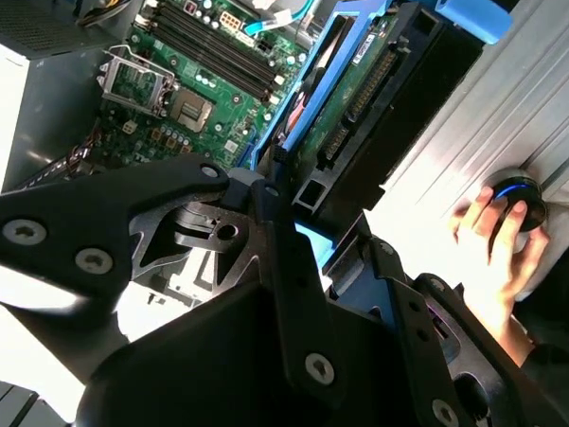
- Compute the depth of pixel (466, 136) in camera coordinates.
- 43.0 centimetres
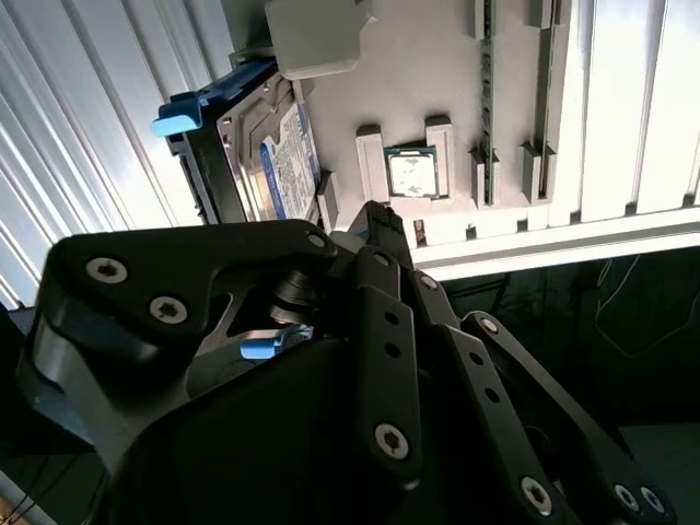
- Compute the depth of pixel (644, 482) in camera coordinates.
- 8.6 centimetres
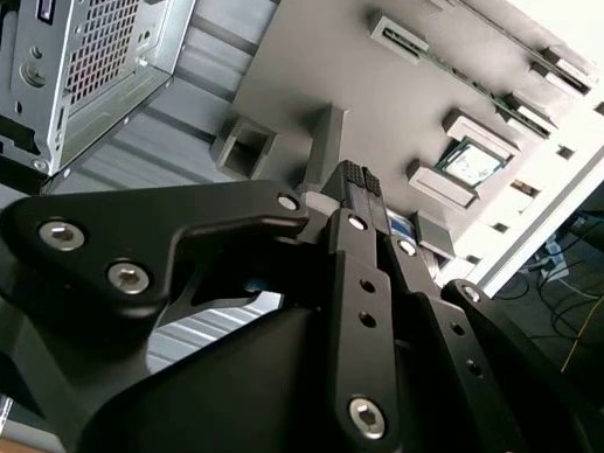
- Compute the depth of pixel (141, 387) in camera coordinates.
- 6.3 centimetres
